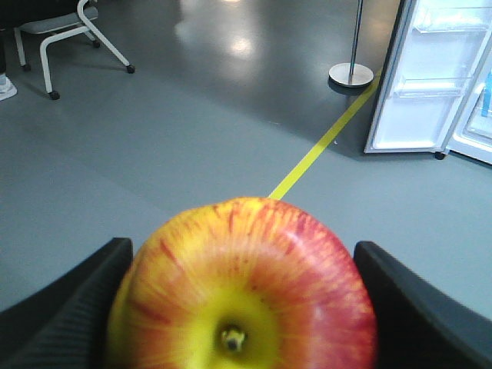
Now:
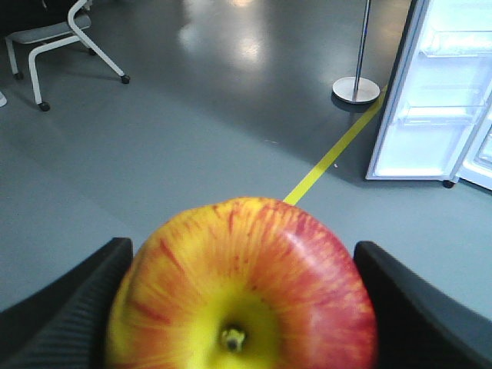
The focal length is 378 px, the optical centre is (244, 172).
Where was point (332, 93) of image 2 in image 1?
[328, 78]
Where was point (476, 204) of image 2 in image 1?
[465, 173]
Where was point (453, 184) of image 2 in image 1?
[444, 156]
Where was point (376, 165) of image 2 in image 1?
[373, 139]
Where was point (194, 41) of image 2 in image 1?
[193, 33]
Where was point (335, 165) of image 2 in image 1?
[335, 142]
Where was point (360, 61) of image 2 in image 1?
[355, 46]
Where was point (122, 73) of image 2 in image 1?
[128, 63]
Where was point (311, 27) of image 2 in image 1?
[305, 18]
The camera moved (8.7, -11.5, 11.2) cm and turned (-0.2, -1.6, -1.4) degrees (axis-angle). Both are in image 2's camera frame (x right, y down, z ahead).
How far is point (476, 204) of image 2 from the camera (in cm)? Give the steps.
Match in image 1: (465, 173)
Lens distortion: small
With the camera's turn undone = (465, 173) rotated by (0.2, 1.6, 1.4) degrees = (479, 177)
Disparity in y = 177 − 204 = -27 px
Pixels from centre = 177 − 172 = 5 px
Depth = (focal length × move down − pixels from centre × move ahead) ÷ disparity = (378 × (-11.5) − 5 × 11.2) ÷ (-27) = (-4347 − 56) ÷ (-27) = -4403 ÷ (-27) = 163.1 cm
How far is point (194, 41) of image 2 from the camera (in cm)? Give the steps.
Match in image 1: (193, 33)
Lens distortion: small
With the camera's turn undone = (193, 33) rotated by (0.2, 1.6, 1.4) degrees = (207, 31)
Disparity in x = 207 − 194 = 13 px
Pixels from centre = 207 − 244 = -37 px
Depth = (focal length × move right − pixels from centre × move ahead) ÷ disparity = (378 × 8.7 − (-37) × 11.2) ÷ 13 = (3288.6 − (-414.4)) ÷ 13 = 3703 ÷ 13 = 284.8 cm
